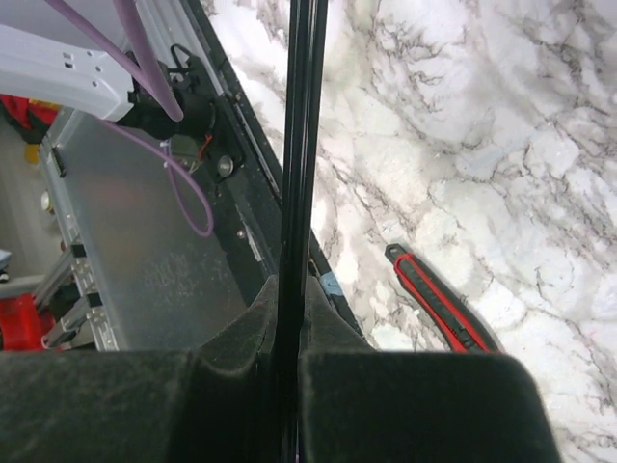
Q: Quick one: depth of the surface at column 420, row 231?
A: 40.0 cm
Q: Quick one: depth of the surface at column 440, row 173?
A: 38.5 cm
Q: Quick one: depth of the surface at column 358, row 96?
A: 43.2 cm
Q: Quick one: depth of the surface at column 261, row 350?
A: 7.9 cm
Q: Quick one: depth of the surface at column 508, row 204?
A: 35.1 cm
